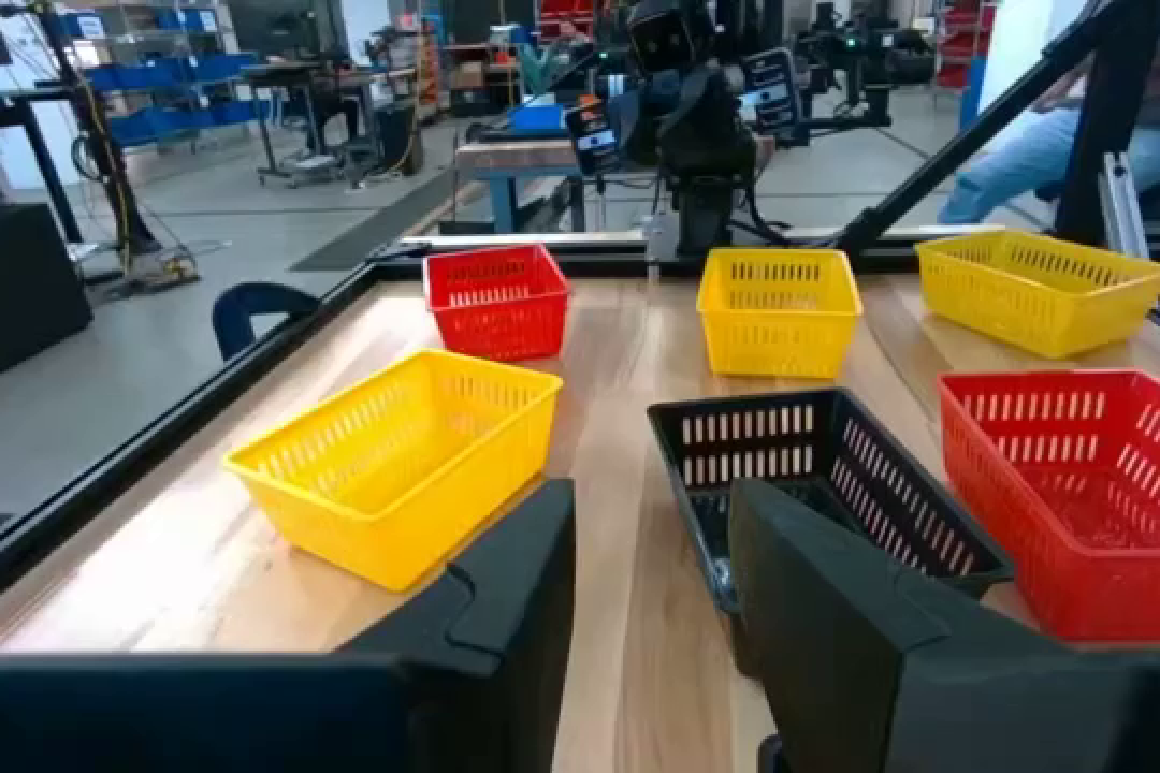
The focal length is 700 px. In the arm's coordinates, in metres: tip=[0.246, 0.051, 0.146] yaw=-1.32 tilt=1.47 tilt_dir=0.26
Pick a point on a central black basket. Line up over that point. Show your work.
Central black basket: at (804, 441)
Where the gripper would land: below the picture
Offset right in the picture ≈ 0.098 m
Offset up in the picture ≈ 0.255 m
Picture right, in the arm's axes = (cos(yaw), sin(yaw)) = (cos(-1.32), sin(-1.32)) = (0.248, -0.969)
Picture up, in the arm's axes = (-sin(yaw), cos(yaw)) = (0.969, 0.248)
Move = offset right · picture right + offset up · picture up = 0.098 · (0.248, -0.969) + 0.255 · (0.969, 0.248) = (0.271, -0.032) m
Target = tip + move = (0.246, 0.051) + (0.271, -0.032) = (0.517, 0.019) m
Length of the move = √(0.271² + (-0.032)²) = 0.273 m
Lined up before moving (within 0.02 m)? 0.273 ≥ 0.02, so no
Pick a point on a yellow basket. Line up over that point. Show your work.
Yellow basket: at (381, 475)
Where the gripper would land: below the picture
Offset right in the picture ≈ -0.155 m
Offset up in the picture ≈ 0.271 m
Picture right, in the arm's axes = (cos(yaw), sin(yaw)) = (cos(-1.32), sin(-1.32)) = (0.248, -0.969)
Picture up, in the arm's axes = (-sin(yaw), cos(yaw)) = (0.969, 0.248)
Move = offset right · picture right + offset up · picture up = -0.155 · (0.248, -0.969) + 0.271 · (0.969, 0.248) = (0.224, 0.217) m
Target = tip + move = (0.246, 0.051) + (0.224, 0.217) = (0.470, 0.268) m
Length of the move = √(0.224² + 0.217²) = 0.312 m
Lined up before moving (within 0.02 m)? 0.312 ≥ 0.02, so no
